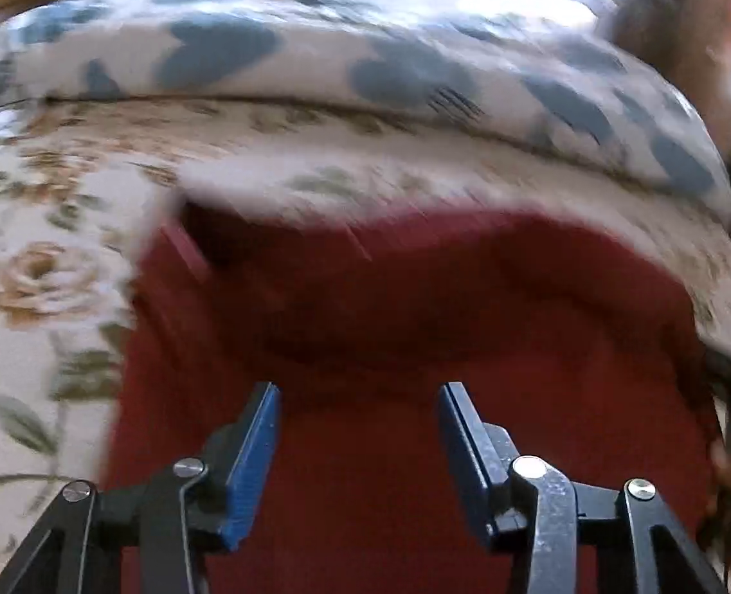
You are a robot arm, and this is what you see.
range to the spot at (59, 247): 31 cm.
the spot at (566, 2) distance from lens: 100 cm.
the spot at (566, 2) to the spot at (59, 247) dist: 161 cm.
closest to lens, the spot at (435, 7) or the spot at (504, 144): The spot at (504, 144).
nearest to cam (the spot at (43, 206)|the spot at (96, 41)): The spot at (43, 206).
range to the spot at (202, 23): 53 cm.
